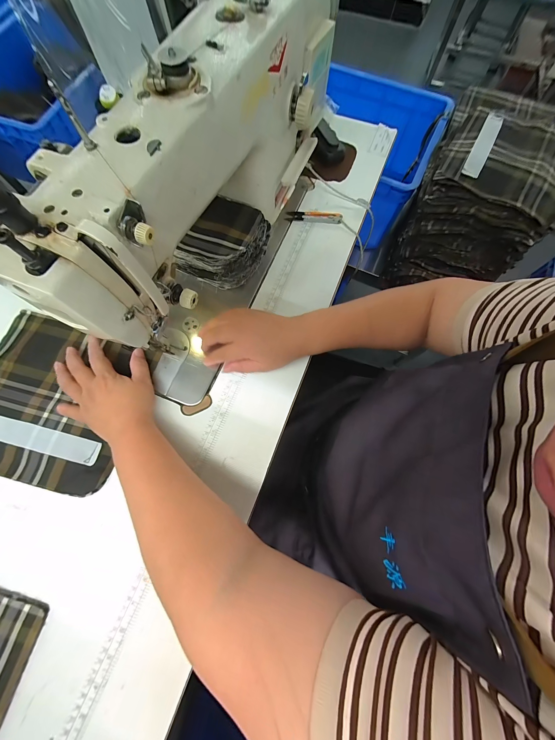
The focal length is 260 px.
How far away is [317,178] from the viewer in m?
0.476

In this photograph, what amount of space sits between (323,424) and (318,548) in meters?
0.212

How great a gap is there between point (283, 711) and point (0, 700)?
0.352 m

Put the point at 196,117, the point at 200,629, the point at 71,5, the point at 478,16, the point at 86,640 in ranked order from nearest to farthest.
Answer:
the point at 200,629 → the point at 196,117 → the point at 86,640 → the point at 71,5 → the point at 478,16

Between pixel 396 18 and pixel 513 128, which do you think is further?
pixel 396 18

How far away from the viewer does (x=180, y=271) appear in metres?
0.422

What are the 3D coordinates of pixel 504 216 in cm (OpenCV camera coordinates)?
(41.3, -27.9, 46.6)

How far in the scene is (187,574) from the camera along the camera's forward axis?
0.663 feet

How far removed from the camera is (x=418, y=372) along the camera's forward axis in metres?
0.291

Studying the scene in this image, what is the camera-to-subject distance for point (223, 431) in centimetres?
35.7

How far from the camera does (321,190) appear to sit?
1.571 ft

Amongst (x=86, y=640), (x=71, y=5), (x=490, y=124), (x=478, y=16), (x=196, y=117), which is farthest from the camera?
(x=478, y=16)

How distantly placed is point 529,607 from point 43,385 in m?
0.537

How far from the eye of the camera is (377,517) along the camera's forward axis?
222 mm

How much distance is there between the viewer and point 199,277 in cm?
42.0

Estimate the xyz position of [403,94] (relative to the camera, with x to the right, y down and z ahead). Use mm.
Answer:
(316, -689, 641)

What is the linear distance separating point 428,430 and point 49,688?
0.480 m

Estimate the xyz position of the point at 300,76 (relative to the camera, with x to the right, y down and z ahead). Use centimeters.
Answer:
(3.1, -39.6, 34.5)

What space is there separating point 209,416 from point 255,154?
14.20 inches

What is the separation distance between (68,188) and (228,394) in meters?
0.265

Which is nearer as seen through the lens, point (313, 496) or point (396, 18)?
point (313, 496)

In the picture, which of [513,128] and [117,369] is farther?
[513,128]

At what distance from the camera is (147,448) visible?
0.953 ft
